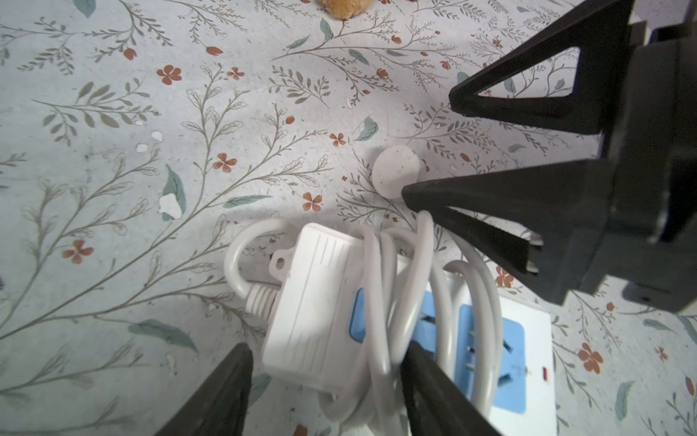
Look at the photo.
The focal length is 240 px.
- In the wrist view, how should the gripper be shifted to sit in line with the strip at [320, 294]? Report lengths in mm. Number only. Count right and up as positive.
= -5, 17
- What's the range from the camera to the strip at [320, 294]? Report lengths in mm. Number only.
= 98
